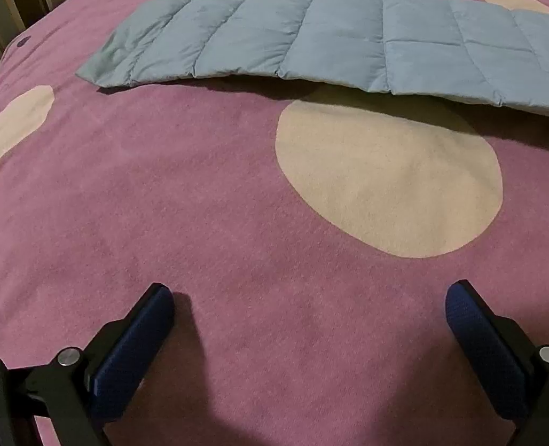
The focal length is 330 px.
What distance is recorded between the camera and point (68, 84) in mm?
212

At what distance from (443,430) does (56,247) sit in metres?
0.171

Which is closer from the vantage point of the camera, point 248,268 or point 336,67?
point 248,268

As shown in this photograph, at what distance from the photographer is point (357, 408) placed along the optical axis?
3.41 inches

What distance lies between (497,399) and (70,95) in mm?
289

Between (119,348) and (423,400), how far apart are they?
89 mm

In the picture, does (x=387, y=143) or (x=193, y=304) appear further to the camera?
(x=387, y=143)

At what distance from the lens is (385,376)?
0.294 feet

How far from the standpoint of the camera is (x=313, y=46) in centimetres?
16.3

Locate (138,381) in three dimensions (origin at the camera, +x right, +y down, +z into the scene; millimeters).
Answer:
(-41, 47, 84)

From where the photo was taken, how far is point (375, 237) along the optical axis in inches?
4.46

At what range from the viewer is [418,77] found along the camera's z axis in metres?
0.139

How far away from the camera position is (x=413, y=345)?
93 millimetres

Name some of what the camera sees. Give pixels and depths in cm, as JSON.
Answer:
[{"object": "pale blue quilted garment", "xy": [363, 36], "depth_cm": 16.6}, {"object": "pink bedspread", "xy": [203, 223], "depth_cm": 12.8}]

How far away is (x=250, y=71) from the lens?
15.9 cm

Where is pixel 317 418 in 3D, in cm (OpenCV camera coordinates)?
(1.1, 5.9, 8.7)

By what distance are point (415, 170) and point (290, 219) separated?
55 millimetres

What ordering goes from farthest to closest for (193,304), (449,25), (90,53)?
(90,53)
(449,25)
(193,304)
